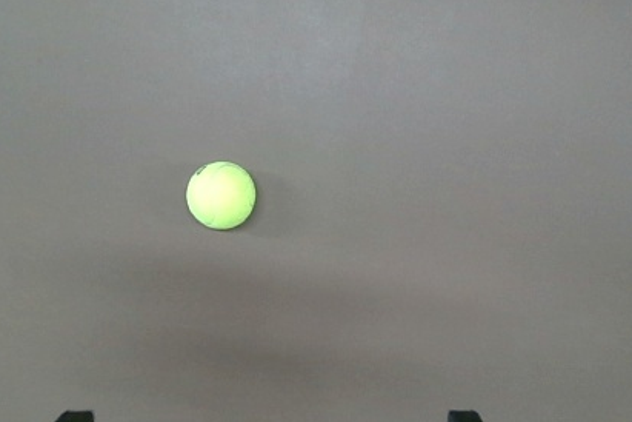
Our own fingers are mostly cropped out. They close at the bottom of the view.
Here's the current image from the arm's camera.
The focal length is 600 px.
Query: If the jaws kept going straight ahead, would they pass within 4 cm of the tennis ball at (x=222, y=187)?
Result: No.
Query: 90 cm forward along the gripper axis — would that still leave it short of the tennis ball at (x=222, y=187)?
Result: No.
